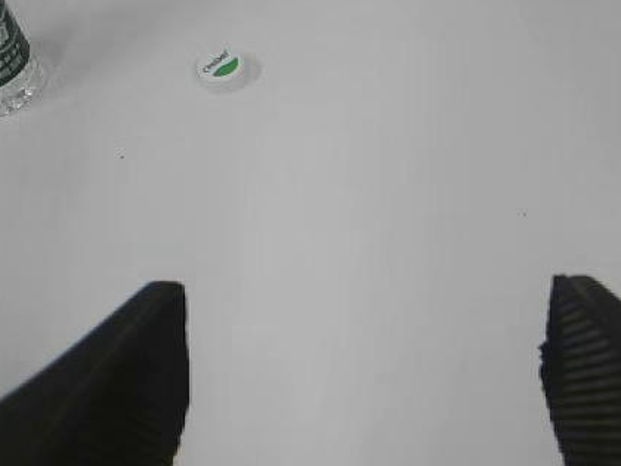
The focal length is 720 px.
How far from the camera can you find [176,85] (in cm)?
48.4

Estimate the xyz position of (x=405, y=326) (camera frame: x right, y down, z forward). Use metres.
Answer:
(0.050, 0.049, 0.380)

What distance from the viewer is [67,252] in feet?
1.375

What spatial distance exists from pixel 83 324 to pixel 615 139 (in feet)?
1.068

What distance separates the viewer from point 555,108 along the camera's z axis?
45.1cm

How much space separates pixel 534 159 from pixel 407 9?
15.6 centimetres

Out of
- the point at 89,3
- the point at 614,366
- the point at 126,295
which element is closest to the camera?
the point at 614,366

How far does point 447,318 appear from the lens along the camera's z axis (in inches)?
14.95

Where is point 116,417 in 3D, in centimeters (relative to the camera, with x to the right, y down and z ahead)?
(-2.4, 2.3, 9.5)

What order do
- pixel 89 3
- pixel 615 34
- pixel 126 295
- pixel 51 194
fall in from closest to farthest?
pixel 126 295, pixel 51 194, pixel 615 34, pixel 89 3

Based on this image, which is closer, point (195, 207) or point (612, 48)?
point (195, 207)

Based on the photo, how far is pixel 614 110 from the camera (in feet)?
1.469

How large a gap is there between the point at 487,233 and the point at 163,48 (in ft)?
0.844

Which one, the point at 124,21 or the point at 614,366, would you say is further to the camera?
the point at 124,21

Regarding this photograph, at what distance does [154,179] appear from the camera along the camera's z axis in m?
0.442

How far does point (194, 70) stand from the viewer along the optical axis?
49.0cm

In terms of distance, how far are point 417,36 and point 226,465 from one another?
1.000 feet

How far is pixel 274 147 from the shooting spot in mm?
449

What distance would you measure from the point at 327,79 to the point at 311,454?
242 millimetres

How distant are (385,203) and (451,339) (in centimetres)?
9.1

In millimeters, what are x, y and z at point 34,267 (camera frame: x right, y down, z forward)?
(-149, 18, 415)

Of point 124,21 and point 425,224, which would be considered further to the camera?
point 124,21

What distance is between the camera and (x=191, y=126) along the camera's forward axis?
1.518 ft
